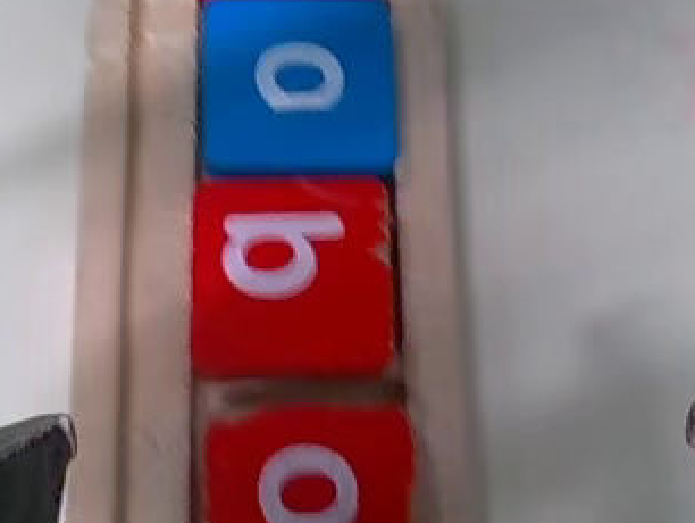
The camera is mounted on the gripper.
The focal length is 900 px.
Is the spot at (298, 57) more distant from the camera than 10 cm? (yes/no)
Yes.
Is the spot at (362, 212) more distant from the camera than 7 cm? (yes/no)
Yes.
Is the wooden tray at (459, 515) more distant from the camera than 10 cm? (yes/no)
Yes.
